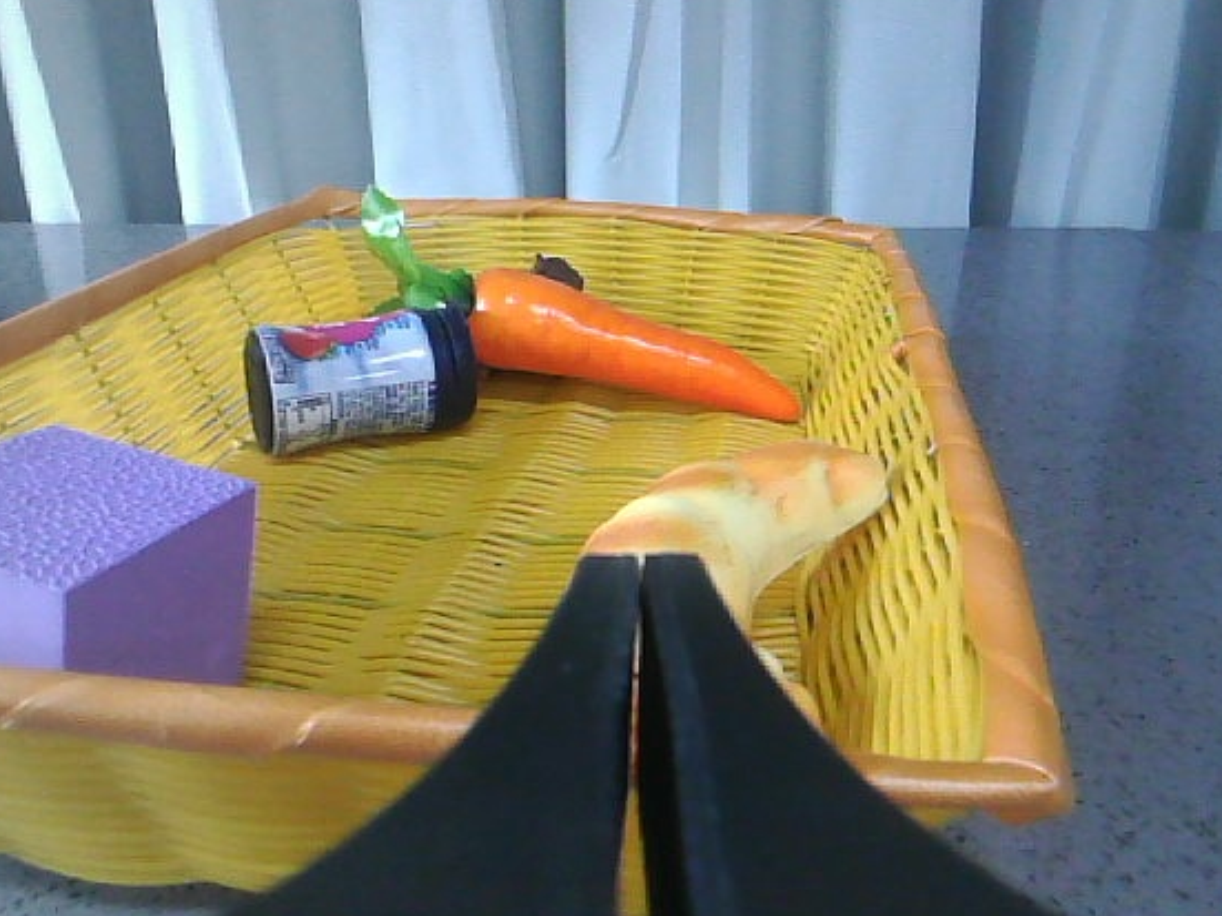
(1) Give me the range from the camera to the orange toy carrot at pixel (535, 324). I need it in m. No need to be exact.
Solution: About 0.43 meters
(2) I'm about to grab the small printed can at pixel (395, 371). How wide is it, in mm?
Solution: About 42 millimeters
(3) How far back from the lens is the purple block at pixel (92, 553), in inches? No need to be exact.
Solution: About 9 inches
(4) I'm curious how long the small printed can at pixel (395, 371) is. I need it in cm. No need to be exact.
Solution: About 8 centimeters
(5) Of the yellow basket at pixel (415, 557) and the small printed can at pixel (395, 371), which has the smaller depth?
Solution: The yellow basket
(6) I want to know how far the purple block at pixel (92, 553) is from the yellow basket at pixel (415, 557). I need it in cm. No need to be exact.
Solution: About 13 centimeters
